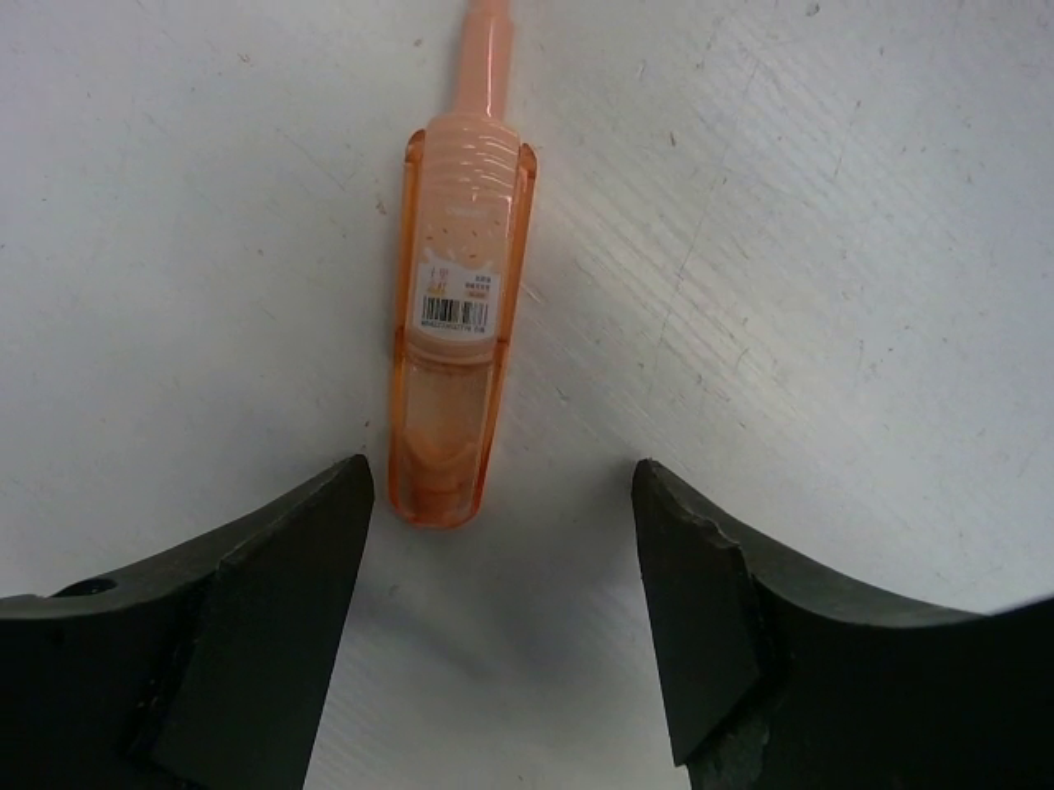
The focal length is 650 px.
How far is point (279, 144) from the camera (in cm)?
13.7
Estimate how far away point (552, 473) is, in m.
0.151
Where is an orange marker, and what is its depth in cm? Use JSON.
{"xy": [470, 168], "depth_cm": 12.7}
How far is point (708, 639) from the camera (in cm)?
9.1
